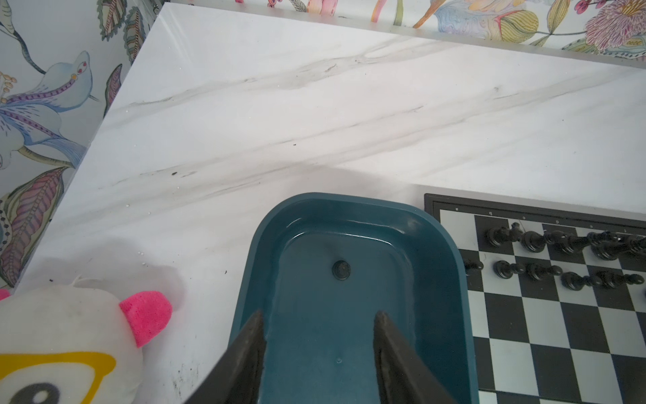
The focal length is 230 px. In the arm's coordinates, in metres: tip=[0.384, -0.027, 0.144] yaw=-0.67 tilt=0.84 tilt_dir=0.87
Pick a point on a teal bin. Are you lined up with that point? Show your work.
Teal bin: pixel (349, 201)
Where the gripper would land if lowered vertically: (312, 308)
Error right in the picture ≈ 0.029 m
Error up in the picture ≈ 0.078 m
Picture right, in the arm's axes = (cos(yaw), sin(yaw)) = (cos(-0.67), sin(-0.67)) = (0.784, -0.621)
Picture up, in the arm's axes = (-sin(yaw), cos(yaw)) = (0.621, 0.784)
Move = error right × picture right + error up × picture up = 0.029 × (0.784, -0.621) + 0.078 × (0.621, 0.784) = (0.071, 0.043) m
New position = tip + move = (0.384, -0.027) + (0.071, 0.043) = (0.455, 0.016) m
Length of the move = √(0.071² + 0.043²) = 0.083 m
Lined up (within 0.02 m)? 0.083 ≥ 0.02, so no
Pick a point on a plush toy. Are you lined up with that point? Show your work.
Plush toy: pixel (63, 332)
Where the gripper would land if lowered vertically: (312, 308)
Error right in the picture ≈ -0.164 m
Error up in the picture ≈ -0.009 m
Picture right, in the arm's axes = (cos(yaw), sin(yaw)) = (cos(-0.67), sin(-0.67)) = (0.784, -0.621)
Picture up, in the arm's axes = (-sin(yaw), cos(yaw)) = (0.621, 0.784)
Move = error right × picture right + error up × picture up = -0.164 × (0.784, -0.621) + (-0.009) × (0.621, 0.784) = (-0.134, 0.095) m
New position = tip + move = (0.384, -0.027) + (-0.134, 0.095) = (0.250, 0.068) m
Length of the move = √((-0.134)² + 0.095²) = 0.164 m
Lined up (within 0.02 m)? 0.164 ≥ 0.02, so no
